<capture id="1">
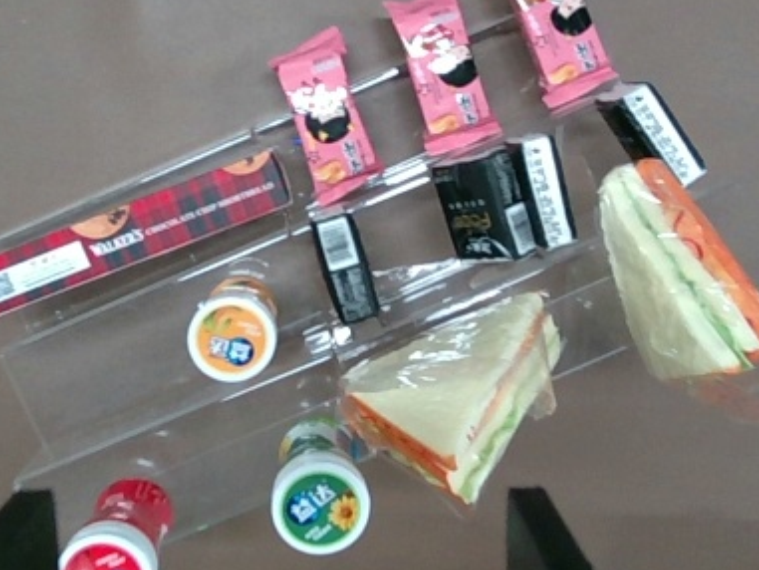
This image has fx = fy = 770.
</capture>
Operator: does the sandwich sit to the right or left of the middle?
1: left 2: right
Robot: 2
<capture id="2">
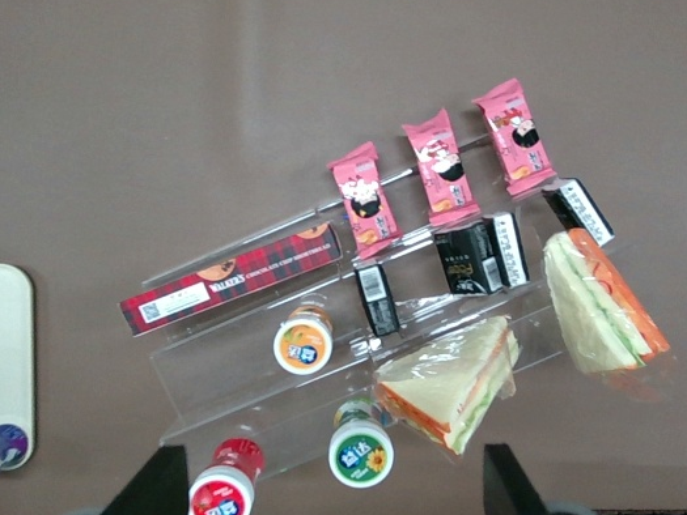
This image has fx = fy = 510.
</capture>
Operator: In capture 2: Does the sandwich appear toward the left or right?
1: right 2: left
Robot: 1
